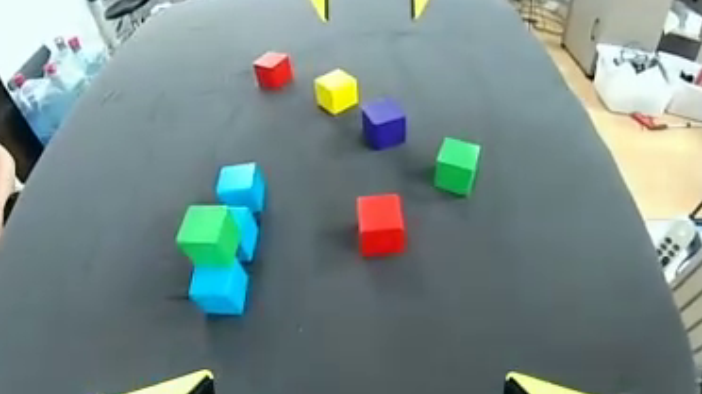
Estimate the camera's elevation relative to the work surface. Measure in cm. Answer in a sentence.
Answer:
The camera is at 24.3 cm.
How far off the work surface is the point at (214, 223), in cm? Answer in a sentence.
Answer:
Its height is 5.8 cm.
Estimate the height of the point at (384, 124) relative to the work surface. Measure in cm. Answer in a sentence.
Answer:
Its height is 2.7 cm.
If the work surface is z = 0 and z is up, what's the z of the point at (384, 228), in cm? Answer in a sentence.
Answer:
It's 2.9 cm up.
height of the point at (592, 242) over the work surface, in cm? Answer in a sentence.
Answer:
Its height is 0.0 cm.
